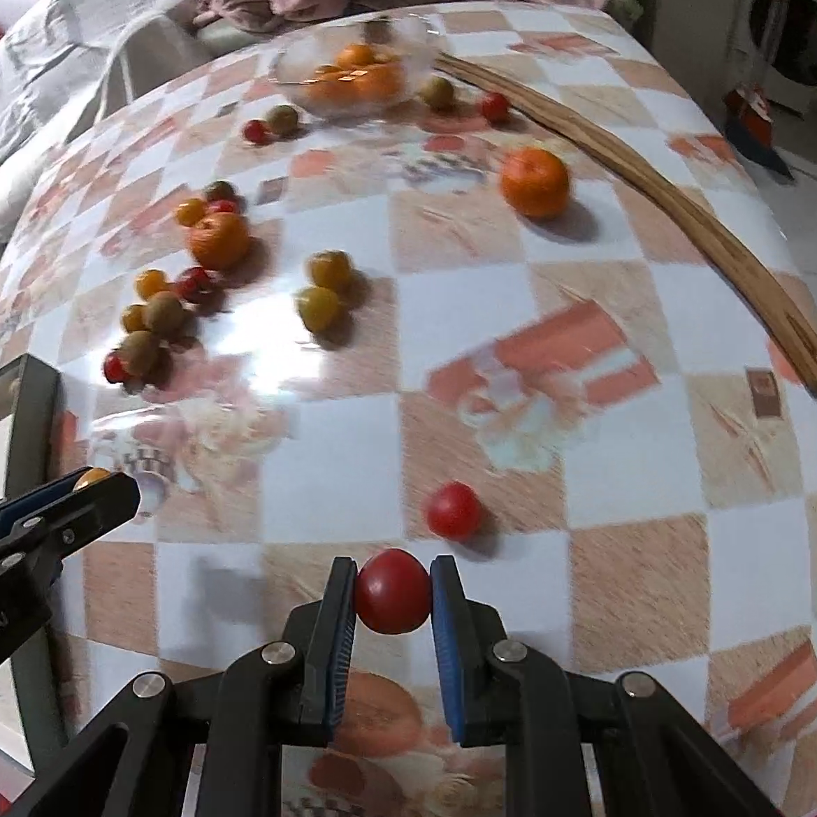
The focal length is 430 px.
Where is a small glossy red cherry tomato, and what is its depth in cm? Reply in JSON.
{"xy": [393, 591], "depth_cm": 10.4}
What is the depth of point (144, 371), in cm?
21.0
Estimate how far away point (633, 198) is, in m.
0.182
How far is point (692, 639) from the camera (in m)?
0.138
